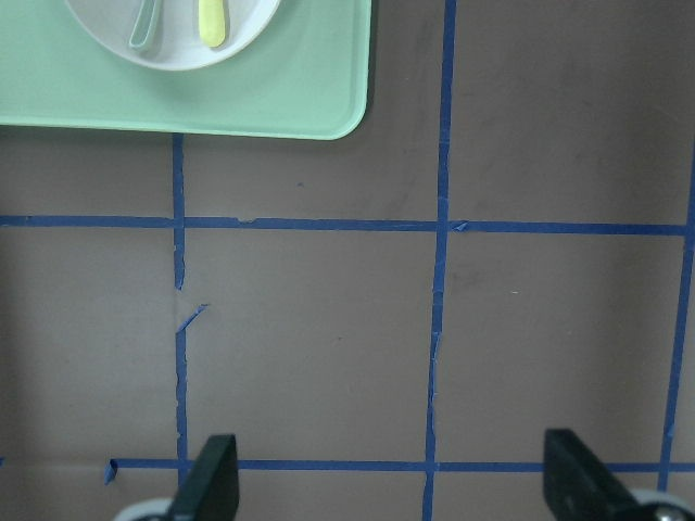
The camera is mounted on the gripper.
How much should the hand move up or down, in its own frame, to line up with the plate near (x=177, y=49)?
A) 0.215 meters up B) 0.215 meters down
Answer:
A
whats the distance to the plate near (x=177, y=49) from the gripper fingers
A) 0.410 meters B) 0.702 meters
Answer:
A
